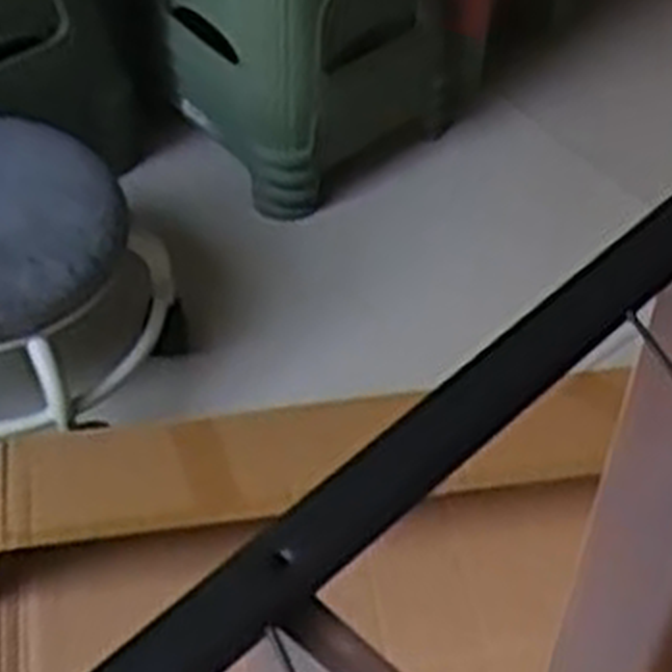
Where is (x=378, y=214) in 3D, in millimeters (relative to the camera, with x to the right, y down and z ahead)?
(54, -153, 1711)

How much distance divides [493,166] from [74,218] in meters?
0.671

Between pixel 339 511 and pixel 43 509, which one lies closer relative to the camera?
pixel 339 511

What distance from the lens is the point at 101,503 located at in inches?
49.09

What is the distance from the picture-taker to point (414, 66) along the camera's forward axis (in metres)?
1.690

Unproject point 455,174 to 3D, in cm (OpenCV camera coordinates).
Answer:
(15.7, -21.2, 177.1)

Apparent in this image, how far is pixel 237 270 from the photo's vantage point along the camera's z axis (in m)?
1.593

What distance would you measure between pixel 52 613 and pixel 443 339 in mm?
611

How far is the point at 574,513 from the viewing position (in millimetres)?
1342

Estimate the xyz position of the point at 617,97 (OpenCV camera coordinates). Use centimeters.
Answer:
(39.0, -33.1, 185.6)

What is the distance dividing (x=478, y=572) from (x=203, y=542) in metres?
0.274

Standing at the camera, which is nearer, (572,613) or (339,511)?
(339,511)

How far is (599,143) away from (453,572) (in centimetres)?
75.1

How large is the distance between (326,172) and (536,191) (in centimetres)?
31.5

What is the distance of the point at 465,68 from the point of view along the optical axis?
1784 millimetres

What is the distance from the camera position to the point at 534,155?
1816 millimetres

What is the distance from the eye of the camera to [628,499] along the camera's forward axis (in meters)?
1.076

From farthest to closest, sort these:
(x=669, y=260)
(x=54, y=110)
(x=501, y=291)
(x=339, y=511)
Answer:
(x=501, y=291), (x=54, y=110), (x=669, y=260), (x=339, y=511)

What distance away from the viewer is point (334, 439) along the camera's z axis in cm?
133.0

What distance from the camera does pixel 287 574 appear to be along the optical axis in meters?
0.384

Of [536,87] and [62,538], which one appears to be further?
[536,87]

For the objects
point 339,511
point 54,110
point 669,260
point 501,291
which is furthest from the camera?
point 501,291

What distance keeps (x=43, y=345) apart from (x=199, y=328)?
26.7 centimetres
